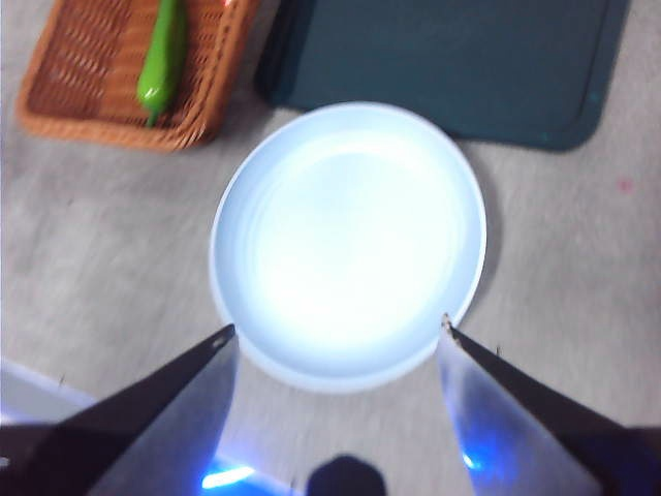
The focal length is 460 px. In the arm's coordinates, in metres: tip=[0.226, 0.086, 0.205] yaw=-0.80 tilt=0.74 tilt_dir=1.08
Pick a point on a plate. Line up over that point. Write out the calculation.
Plate: at (349, 229)
Where the gripper would land: (410, 373)
Gap right in the picture ~ -0.041 m
Gap up in the picture ~ 0.103 m
Picture right, in the arm's axes = (cos(yaw), sin(yaw)) = (cos(-0.80), sin(-0.80)) = (0.697, -0.717)
Picture up, in the arm's axes = (-sin(yaw), cos(yaw)) = (0.717, 0.697)
Move = gap right * picture right + gap up * picture up = -0.041 * (0.697, -0.717) + 0.103 * (0.717, 0.697) = (0.045, 0.101) m
New position = tip + move = (0.226, 0.086) + (0.045, 0.101) = (0.271, 0.187) m
Distance to move = sqrt(0.045**2 + 0.101**2) = 0.111 m
Lined up before the move (within 0.02 m)? 0.111 >= 0.02, so no
